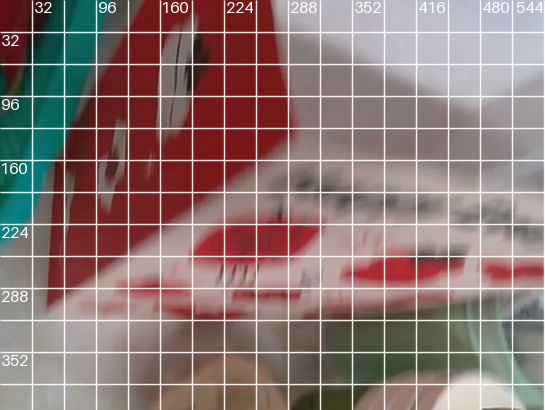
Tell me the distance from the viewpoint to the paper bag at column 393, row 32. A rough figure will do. Its depth is about 0.26 m.
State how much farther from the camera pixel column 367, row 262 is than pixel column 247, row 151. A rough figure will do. Approximately 0.09 m.
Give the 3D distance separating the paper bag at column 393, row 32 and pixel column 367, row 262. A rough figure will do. approx 0.11 m
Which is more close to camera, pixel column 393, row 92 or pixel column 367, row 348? Pretty sure it's pixel column 393, row 92.
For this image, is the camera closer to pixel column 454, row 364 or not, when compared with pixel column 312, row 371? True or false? true
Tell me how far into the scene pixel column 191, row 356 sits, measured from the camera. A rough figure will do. It's roughly 0.37 m from the lens.
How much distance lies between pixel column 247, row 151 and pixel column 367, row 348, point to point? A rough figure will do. Somewhere around 0.30 m.
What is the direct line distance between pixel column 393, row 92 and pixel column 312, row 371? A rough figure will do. I get 0.23 m.
